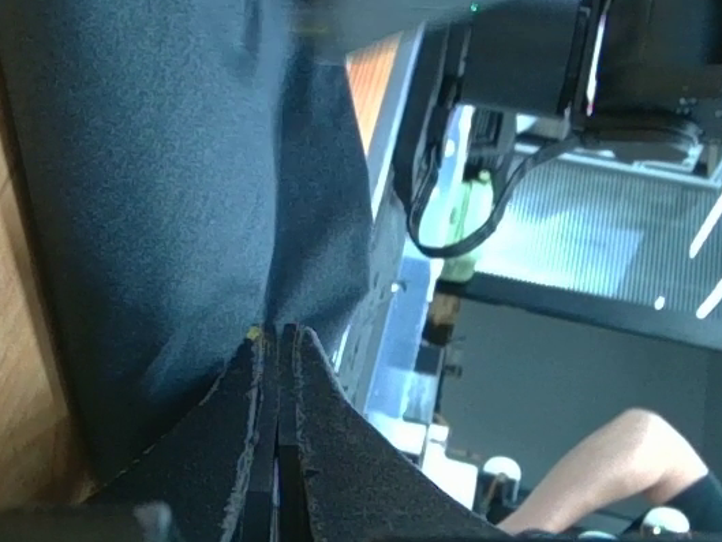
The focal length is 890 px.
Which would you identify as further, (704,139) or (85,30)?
(704,139)

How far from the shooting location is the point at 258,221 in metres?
0.132

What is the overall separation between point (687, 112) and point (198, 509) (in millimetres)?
382

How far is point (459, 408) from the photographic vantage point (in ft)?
14.114

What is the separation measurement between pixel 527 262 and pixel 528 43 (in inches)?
163.88

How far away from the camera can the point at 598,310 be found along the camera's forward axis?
14.569 feet

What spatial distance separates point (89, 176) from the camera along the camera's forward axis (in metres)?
0.088

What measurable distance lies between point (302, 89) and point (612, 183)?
469.8 centimetres

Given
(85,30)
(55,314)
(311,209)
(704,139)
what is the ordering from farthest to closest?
(704,139) > (311,209) > (55,314) > (85,30)

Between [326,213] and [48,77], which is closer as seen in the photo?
[48,77]

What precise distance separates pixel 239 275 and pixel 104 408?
0.028m

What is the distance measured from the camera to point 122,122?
0.288 ft

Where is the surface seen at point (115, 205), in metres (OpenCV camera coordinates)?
(-0.026, -0.007, 0.093)

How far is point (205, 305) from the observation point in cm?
11.9

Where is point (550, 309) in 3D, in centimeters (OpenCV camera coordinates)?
(91.5, 18.2, 444.9)

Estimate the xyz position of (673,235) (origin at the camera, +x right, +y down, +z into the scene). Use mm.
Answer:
(1541, -182, 4557)

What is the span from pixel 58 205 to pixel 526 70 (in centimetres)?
37.4

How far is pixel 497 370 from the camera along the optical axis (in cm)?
437.4

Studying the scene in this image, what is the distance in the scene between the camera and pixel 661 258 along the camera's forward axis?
4.523 metres

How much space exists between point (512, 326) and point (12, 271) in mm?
4457

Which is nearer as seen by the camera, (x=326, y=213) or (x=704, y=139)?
(x=326, y=213)

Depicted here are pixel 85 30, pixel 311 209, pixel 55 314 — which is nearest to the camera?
pixel 85 30

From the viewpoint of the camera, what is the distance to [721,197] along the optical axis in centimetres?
461.1
